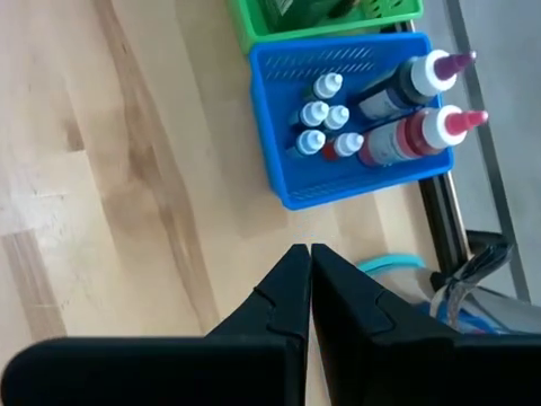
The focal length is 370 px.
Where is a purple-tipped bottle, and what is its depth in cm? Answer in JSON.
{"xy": [423, 78], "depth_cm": 24.4}
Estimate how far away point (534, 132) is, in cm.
168.7
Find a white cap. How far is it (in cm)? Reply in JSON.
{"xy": [327, 85], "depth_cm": 27.5}
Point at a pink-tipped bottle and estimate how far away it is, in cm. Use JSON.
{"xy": [413, 139], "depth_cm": 26.1}
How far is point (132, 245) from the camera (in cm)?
26.3
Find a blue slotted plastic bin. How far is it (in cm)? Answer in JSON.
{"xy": [310, 181], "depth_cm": 31.2}
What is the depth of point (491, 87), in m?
1.599
